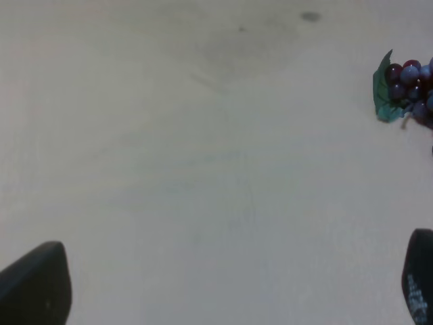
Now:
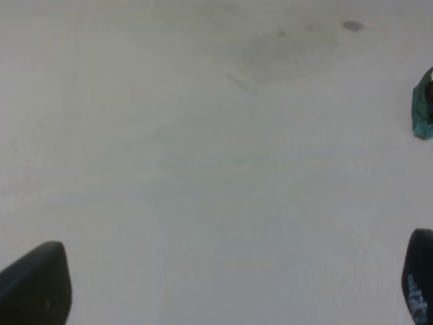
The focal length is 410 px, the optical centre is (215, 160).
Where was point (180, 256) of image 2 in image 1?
[158, 261]
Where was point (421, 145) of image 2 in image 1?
[387, 130]
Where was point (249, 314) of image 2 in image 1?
[231, 311]
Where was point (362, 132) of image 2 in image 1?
[328, 120]
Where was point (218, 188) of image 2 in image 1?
[191, 189]
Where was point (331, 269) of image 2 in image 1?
[309, 257]
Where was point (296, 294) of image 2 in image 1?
[277, 286]
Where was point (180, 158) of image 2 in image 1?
[150, 161]
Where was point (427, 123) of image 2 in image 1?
[390, 106]
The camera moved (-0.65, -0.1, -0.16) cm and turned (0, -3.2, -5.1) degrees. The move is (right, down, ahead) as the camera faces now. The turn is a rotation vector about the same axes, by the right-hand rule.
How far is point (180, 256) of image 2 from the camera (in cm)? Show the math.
Match in image 1: (158, 261)
Lens distortion: small
Corrected for the turn = (158, 261) rotated by (0, 3.2, 5.1) degrees = (172, 256)
Parallax in x = 172 - 180 = -8 px, too small to triangulate
Estimated depth ≈ 36.3 cm
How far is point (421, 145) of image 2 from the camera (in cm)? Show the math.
Match in image 1: (387, 130)
Lens distortion: small
Corrected for the turn = (387, 130) rotated by (0, 3.2, 5.1) degrees = (417, 146)
Parallax in x = 417 - 421 = -4 px, too small to triangulate
Estimated depth ≈ 43.5 cm
